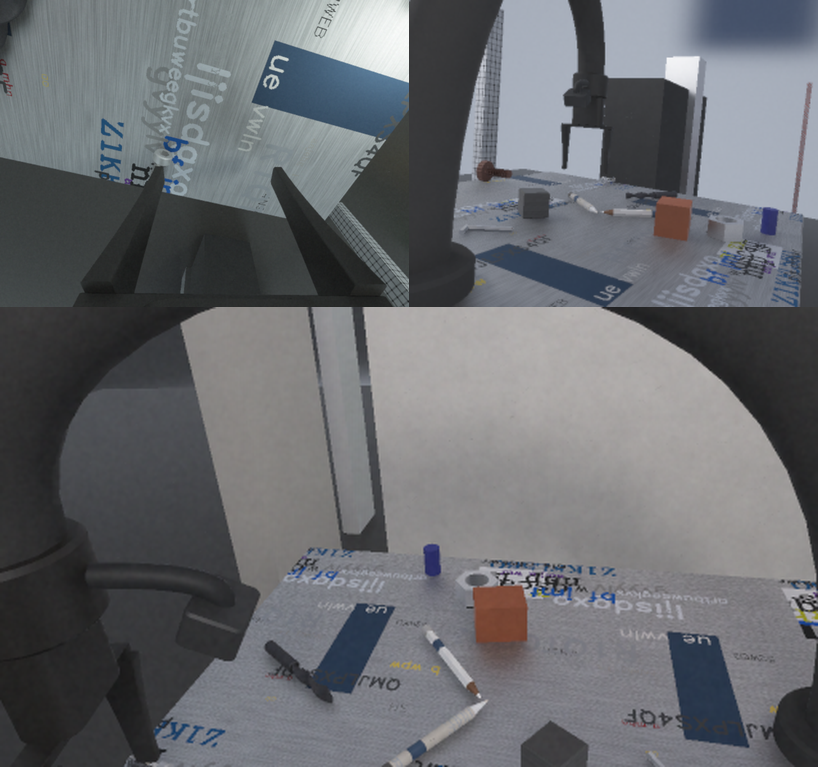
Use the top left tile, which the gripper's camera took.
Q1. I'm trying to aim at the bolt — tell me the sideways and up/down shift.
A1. left: 0.044 meters, up: 0.010 meters

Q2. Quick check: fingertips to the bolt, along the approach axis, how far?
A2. approximately 0.007 meters

